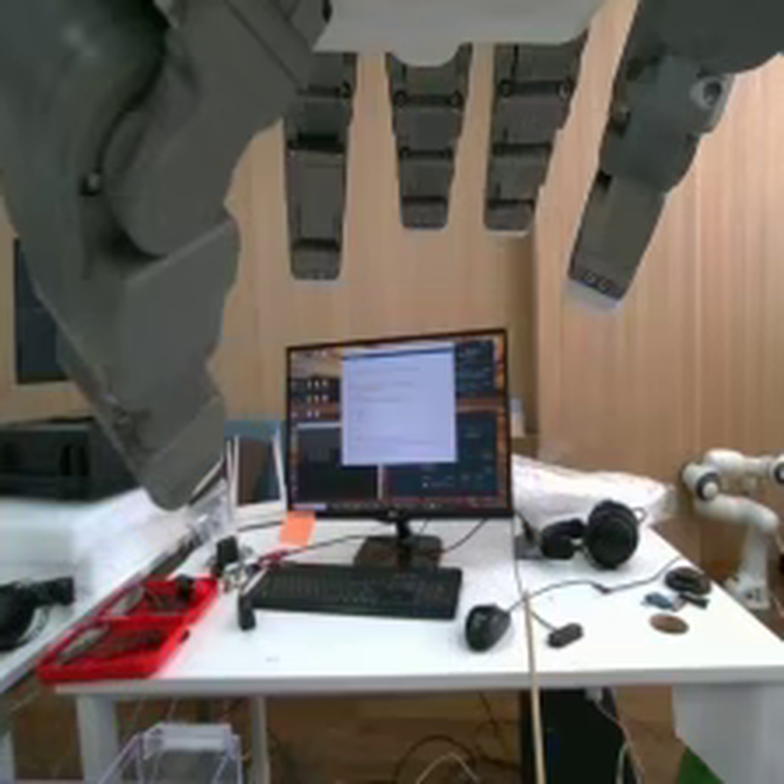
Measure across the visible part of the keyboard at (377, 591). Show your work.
Physical span ≈ 42.5 cm
Edge pixels: (253, 588), (456, 594)
Span in pixels = √((456 - 253)² + (594 - 588)²) = 203 px
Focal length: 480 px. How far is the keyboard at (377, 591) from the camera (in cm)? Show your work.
Depth = focal length × physical span / span in pixels = 480 × 42.5 / 203 = 100.5 cm
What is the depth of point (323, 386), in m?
1.182
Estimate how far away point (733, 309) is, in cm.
255.8
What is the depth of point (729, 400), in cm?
256.4
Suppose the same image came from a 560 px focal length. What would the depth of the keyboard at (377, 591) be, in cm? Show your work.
Depth = focal length × physical span / span in pixels = 560 × 42.5 / 203 = 117.2 cm
